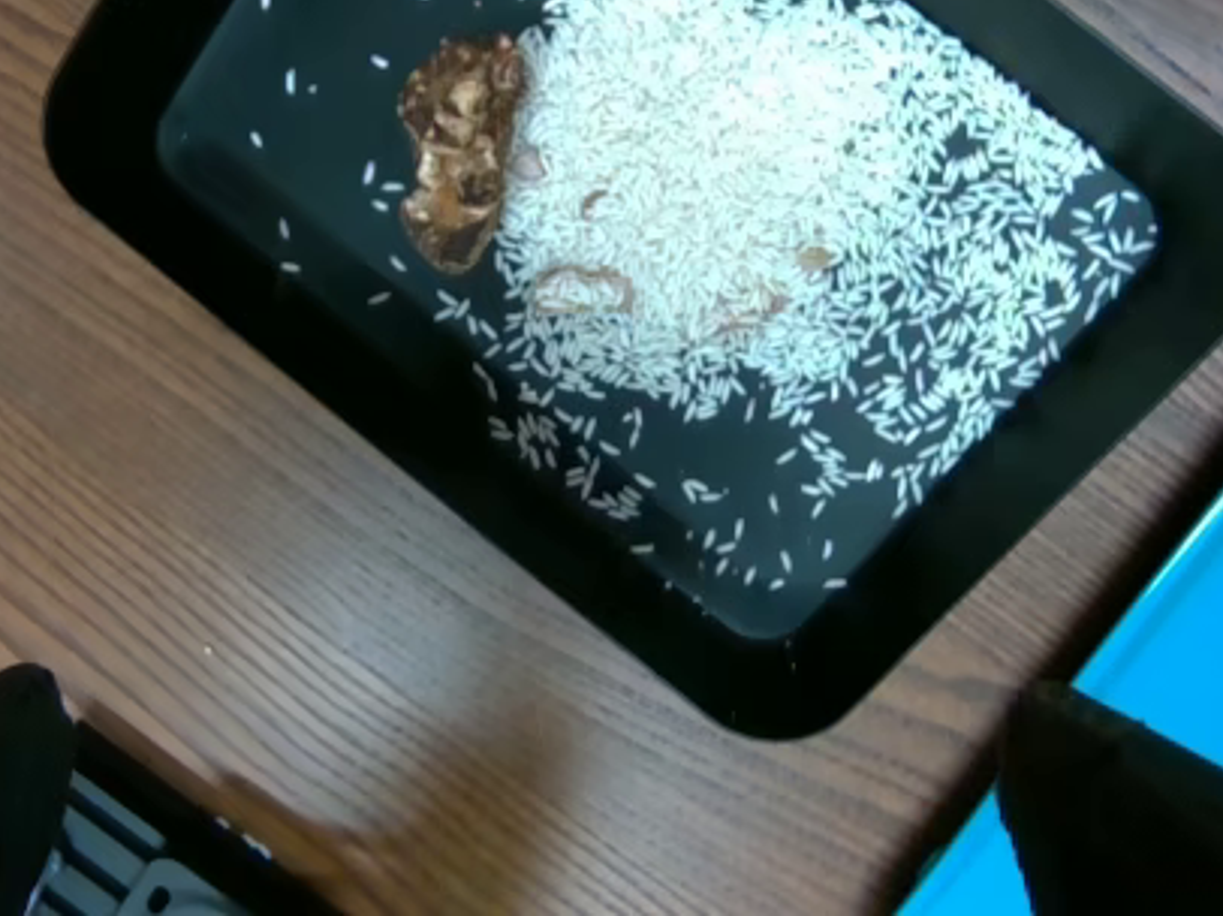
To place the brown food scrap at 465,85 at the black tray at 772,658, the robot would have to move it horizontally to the right in the image.
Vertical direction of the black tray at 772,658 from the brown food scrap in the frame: down
